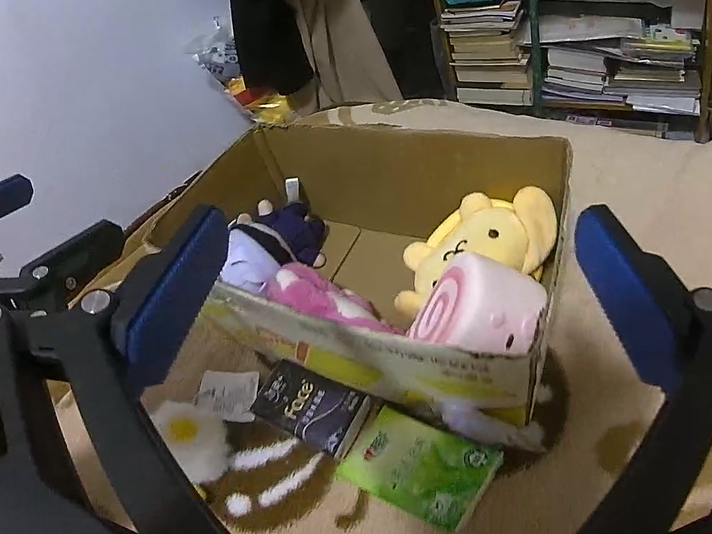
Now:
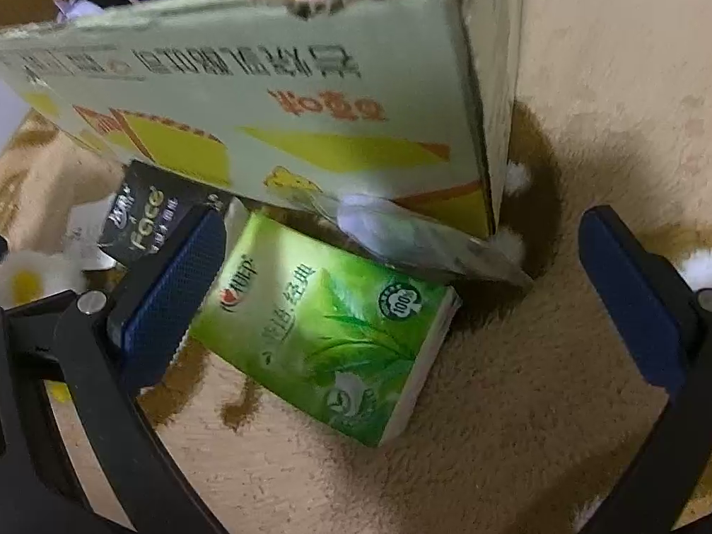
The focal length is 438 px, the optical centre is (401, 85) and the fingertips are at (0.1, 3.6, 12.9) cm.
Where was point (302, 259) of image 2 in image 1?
[418, 434]
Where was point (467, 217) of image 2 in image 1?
[515, 417]
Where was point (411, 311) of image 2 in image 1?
[481, 463]
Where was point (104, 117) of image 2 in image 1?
[285, 339]
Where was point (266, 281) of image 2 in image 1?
[395, 445]
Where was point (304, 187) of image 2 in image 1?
[426, 399]
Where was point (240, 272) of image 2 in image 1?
[377, 440]
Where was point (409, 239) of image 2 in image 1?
[483, 428]
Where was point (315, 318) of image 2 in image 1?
[427, 466]
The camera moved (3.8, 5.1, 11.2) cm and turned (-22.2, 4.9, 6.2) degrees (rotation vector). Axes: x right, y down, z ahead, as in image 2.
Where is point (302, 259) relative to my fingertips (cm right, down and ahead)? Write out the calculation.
Same point in image 1: (418, 434)
Lens distortion: too large to triangulate
Estimated depth ≈ 12.6 cm
Right of the camera ≈ -3.1 cm
Down from the camera ≈ 5.4 cm
From the fingertips = (right, down, depth) - fingertips = (-3.1, 5.4, 12.6) - (0.1, 3.6, 12.9) = (-3.2, 1.8, -0.3) cm
If I closed now, would that point be between the fingertips? maybe
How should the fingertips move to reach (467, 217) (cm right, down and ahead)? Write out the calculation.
Same point in image 1: (515, 417)
Lens distortion: too large to triangulate
Estimated depth ≈ 12.3 cm
Right of the camera = (x - centre x) × depth / focal length = (467 - 401) × 12.3 / 438 = 1.9 cm
Down from the camera = (y - centre y) × depth / focal length = (217 - 85) × 12.3 / 438 = 3.7 cm
From the fingertips = (right, down, depth) - fingertips = (1.9, 3.7, 12.3) - (0.1, 3.6, 12.9) = (1.8, 0.1, -0.6) cm
If I closed now, would that point be between the fingertips? yes
